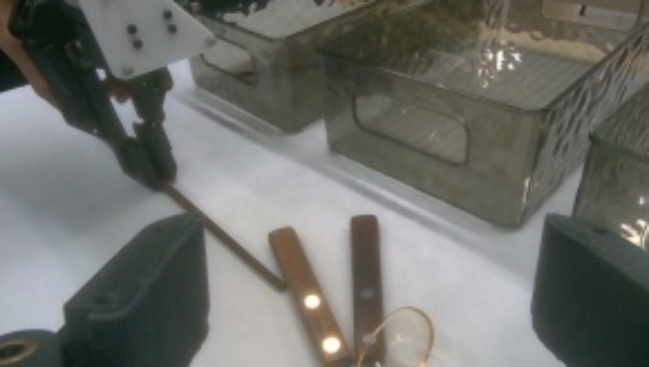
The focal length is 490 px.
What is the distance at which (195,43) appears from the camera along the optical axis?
0.26 m

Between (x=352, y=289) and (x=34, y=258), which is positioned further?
(x=34, y=258)

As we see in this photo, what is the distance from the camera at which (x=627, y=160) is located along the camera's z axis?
19.6cm

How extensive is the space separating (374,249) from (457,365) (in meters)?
0.07

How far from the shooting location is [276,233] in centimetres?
27.4

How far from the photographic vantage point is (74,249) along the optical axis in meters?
0.29

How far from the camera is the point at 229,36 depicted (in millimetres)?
379

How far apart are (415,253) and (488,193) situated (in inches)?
2.09

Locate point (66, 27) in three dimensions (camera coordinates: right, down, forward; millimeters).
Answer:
(-137, -82, 261)

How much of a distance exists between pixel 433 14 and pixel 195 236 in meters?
0.36

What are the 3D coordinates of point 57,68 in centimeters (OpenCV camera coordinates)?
(-14.7, -6.3, 26.9)

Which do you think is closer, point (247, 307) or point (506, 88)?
point (247, 307)

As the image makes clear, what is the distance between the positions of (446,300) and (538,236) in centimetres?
7.3

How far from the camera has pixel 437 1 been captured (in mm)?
396

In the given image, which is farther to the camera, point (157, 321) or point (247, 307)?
point (247, 307)

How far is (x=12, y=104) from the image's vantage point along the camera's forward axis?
1.549 feet

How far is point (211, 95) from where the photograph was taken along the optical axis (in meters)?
0.45
